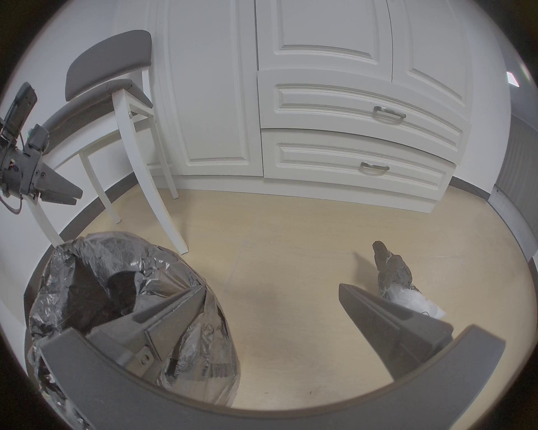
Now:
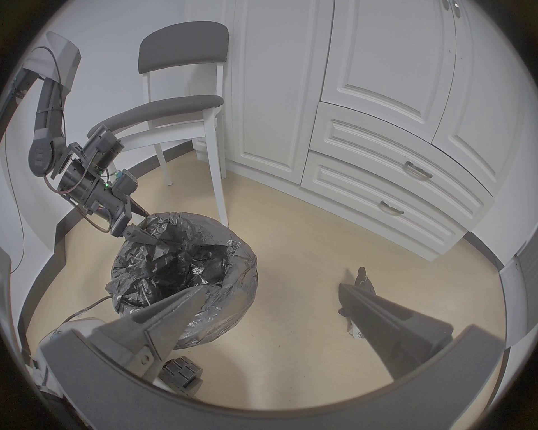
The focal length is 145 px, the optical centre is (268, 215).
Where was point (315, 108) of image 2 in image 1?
[255, 80]
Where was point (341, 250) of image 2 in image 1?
[338, 234]
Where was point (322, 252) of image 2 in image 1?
[317, 244]
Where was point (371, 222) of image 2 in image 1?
[356, 192]
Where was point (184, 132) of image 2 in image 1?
[95, 132]
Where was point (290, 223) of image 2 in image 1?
[266, 223]
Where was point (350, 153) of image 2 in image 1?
[309, 117]
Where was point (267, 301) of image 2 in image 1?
[269, 337]
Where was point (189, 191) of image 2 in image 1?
[138, 223]
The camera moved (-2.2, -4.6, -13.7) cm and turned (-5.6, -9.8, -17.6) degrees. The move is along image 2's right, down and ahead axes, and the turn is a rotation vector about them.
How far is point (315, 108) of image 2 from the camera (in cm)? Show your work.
Match in image 1: (255, 80)
Lens distortion: too large to triangulate
Depth ≈ 42.8 cm
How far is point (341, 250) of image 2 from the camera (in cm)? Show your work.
Match in image 1: (338, 234)
Lens distortion: too large to triangulate
Depth ≈ 52.5 cm
